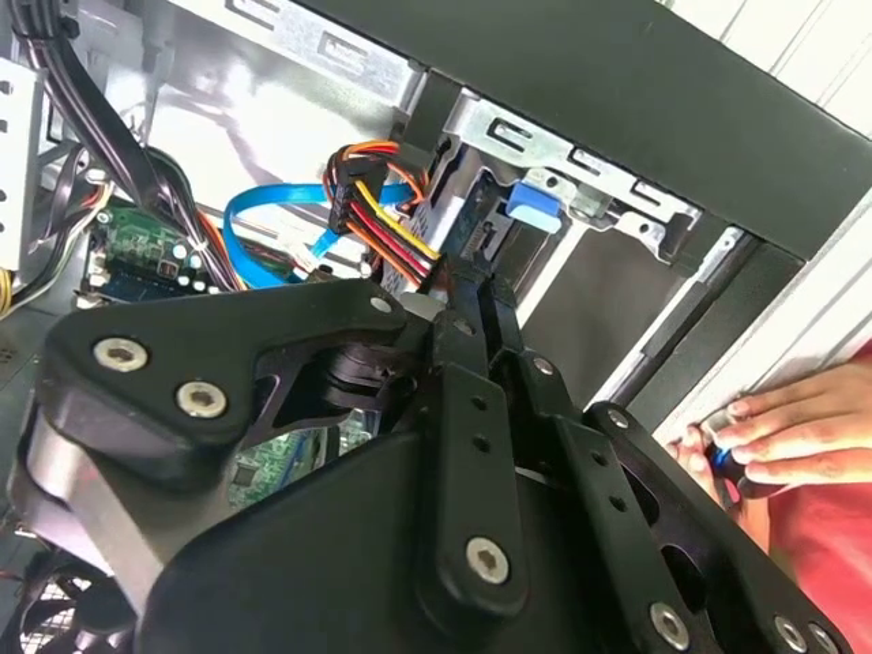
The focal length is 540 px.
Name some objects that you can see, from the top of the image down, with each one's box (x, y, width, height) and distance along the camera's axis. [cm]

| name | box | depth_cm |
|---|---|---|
| black cable bundle | [7, 0, 234, 290] | 20.5 |
| black cable bundle | [38, 146, 48, 94] | 22.8 |
| green circuit board | [102, 208, 91, 71] | 31.0 |
| green circuit board | [228, 411, 144, 99] | 42.1 |
| black cooling fan | [3, 553, 133, 101] | 34.0 |

